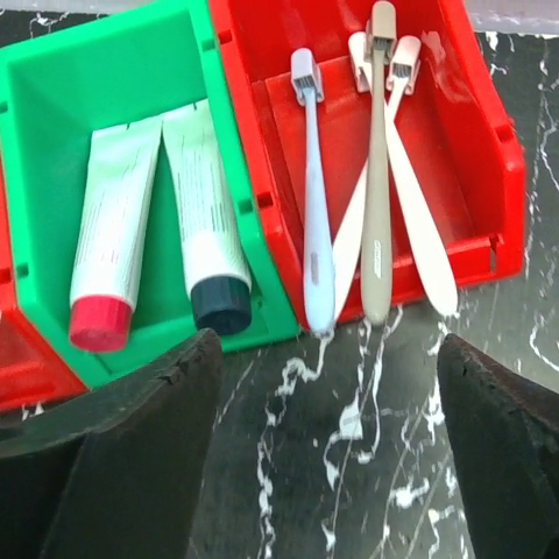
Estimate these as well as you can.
Input: Exceeds 0.043 meters in width: the white tube at pixel x=124, y=144? Reply YES or NO.
Output: NO.
Input: How far is the slender white toothbrush at pixel x=305, y=72 from where the picture was taken?
Output: ~0.293 meters.
Input: How far back from the lens is the white tube at pixel x=124, y=144?
Output: ~0.315 meters.
Input: The green bin at pixel x=103, y=75 is how far from the camera?
Output: ~0.283 meters.
